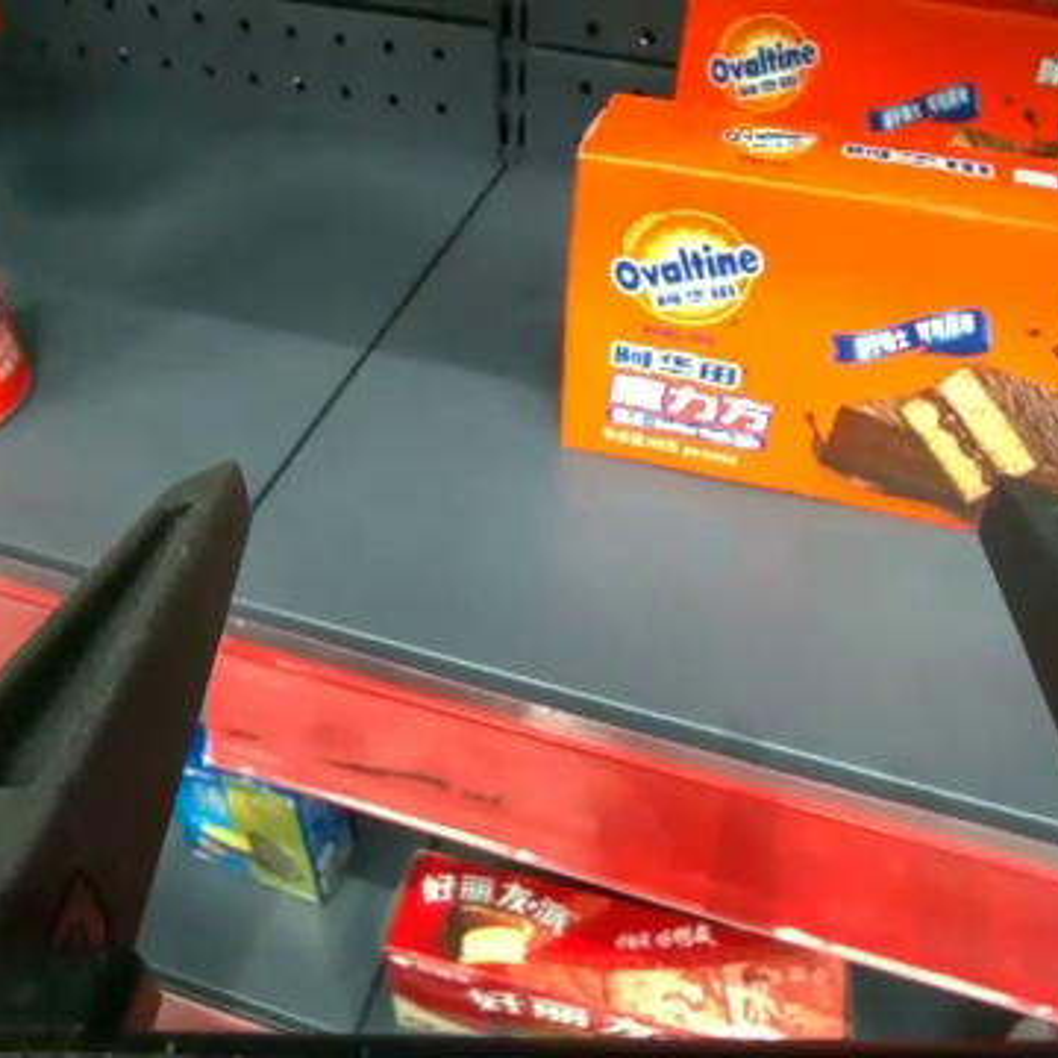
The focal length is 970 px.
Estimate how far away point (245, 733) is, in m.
0.27
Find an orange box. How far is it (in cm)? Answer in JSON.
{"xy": [909, 310], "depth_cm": 24.8}
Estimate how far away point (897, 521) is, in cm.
29.9
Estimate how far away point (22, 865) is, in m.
0.07
